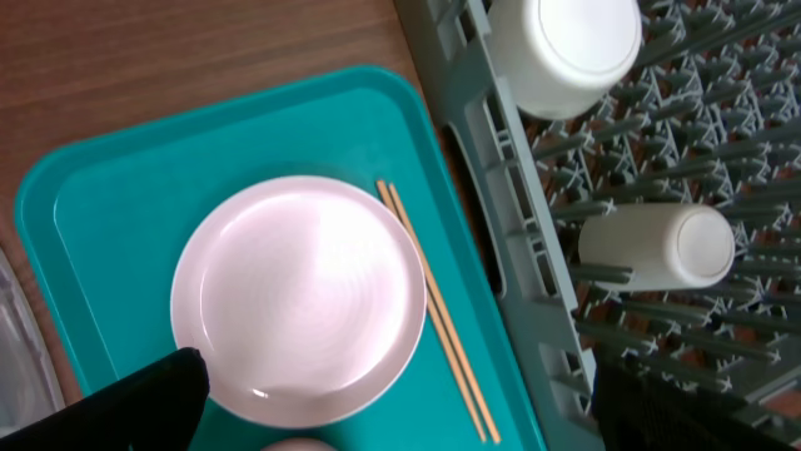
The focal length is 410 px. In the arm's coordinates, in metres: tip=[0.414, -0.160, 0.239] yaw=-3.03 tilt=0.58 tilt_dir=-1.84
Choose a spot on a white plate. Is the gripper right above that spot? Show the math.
White plate: pixel (298, 306)
Going straight down, the gripper lands at: (330, 289)
Gap right in the image ≈ -0.025 m
Gap up in the image ≈ -0.012 m
Image right, in the arm's axes = (cos(yaw), sin(yaw)) = (cos(-3.03), sin(-3.03)) = (-0.994, -0.111)
Image up, in the arm's axes = (-sin(yaw), cos(yaw)) = (0.111, -0.994)
Move = gap right * image right + gap up * image up = -0.025 * (-0.994, -0.111) + (-0.012) * (0.111, -0.994) = (0.024, 0.015) m
Goal = tip + move = (0.414, -0.160) + (0.024, 0.015) = (0.438, -0.145) m
Length of the move = sqrt(0.024^2 + 0.015^2) = 0.028 m
Lined up (within 0.02 m)? 0.028 >= 0.02, so no
